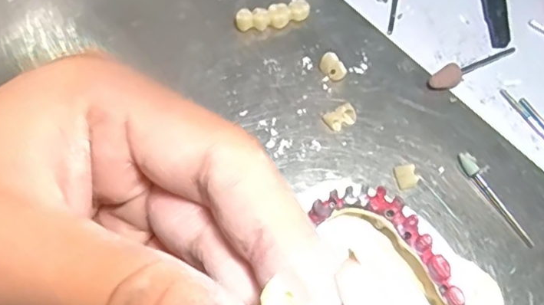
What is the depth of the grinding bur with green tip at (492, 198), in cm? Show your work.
Edges: (462, 152), (527, 246)
Actual size: about 4.7 cm
Size in the image = sqrt((527 - 462)^2 + (246 - 152)^2) = 114 px
Focal length: about 530 px
Distance = focal length * actual size / size in the image = 530 * 4.7 / 114 = 21.9 cm
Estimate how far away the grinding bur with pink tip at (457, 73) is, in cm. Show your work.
Edges: (436, 91), (511, 47)
Actual size: about 3.8 cm
Size in the image = sqrt((511 - 436)^2 + (91 - 47)^2) = 87 px
Distance = focal length * actual size / size in the image = 530 * 3.8 / 87 = 23.1 cm
